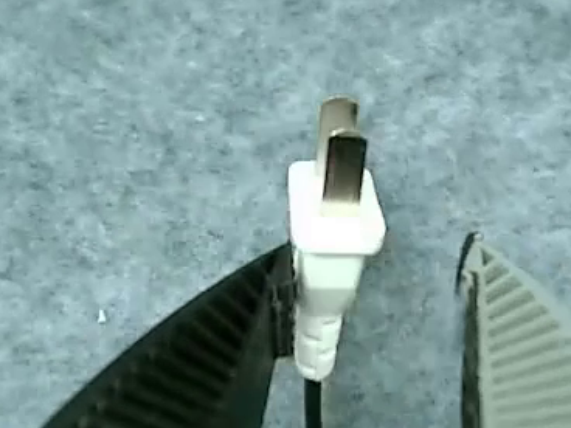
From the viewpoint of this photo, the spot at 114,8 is 11.3 cm away.
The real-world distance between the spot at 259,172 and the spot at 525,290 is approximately 5.0 cm.
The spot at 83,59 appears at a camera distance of 11.8 cm.
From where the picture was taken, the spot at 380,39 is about 11.4 cm away.
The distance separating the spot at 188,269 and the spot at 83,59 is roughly 4.4 cm.
